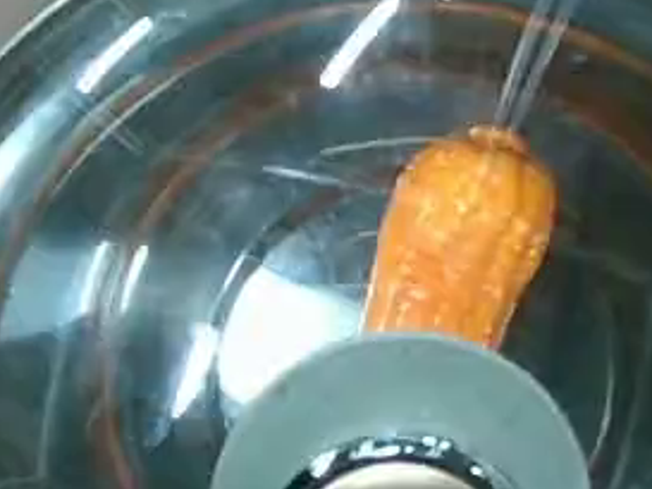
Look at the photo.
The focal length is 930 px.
Input: depth of the orange corn at (457, 239)
Output: Close to 24 centimetres.
Input: depth of pixel (521, 163)
Output: Close to 24 centimetres.
Input: depth of pixel (156, 356)
Output: Close to 25 centimetres.
Input: depth of pixel (311, 485)
Output: Close to 14 centimetres.
Input: depth of pixel (13, 409)
Output: Close to 23 centimetres.
Input: depth of pixel (636, 36)
Output: Close to 20 centimetres.
Input: Estimate the camera's range to pixel (5, 194).
Output: The camera is 22 centimetres from pixel (5, 194).
Input: the depth at pixel (392, 8)?
Output: It's roughly 21 centimetres from the lens.
